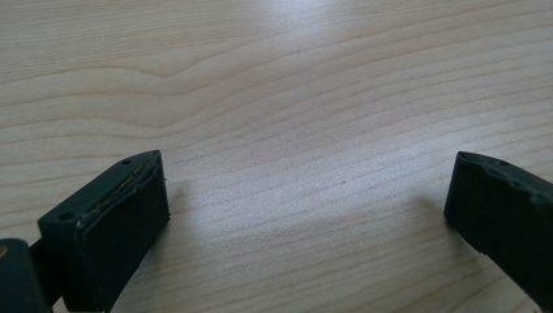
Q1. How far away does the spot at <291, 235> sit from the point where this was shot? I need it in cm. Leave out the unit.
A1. 9.4

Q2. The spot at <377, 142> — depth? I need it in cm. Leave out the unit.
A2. 10.7

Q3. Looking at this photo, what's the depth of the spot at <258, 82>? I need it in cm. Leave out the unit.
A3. 11.9

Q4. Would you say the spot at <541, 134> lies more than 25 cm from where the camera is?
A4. no

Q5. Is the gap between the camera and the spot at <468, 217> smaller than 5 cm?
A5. no

